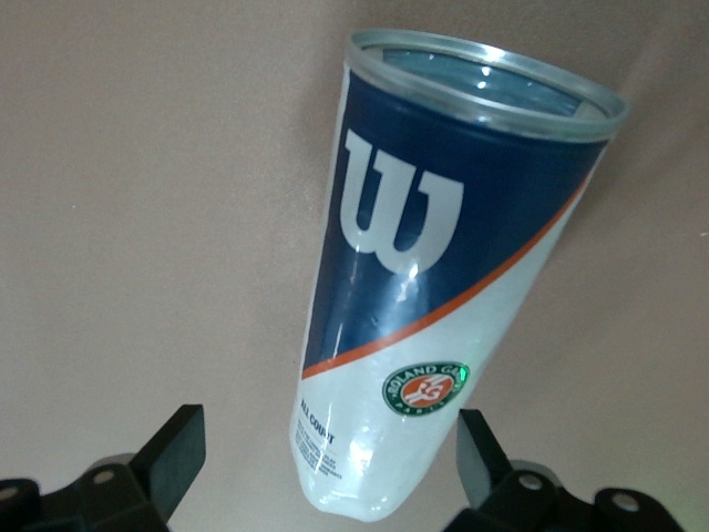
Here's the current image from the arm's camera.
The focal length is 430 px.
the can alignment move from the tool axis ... 1.3 in right / 2.5 in up.
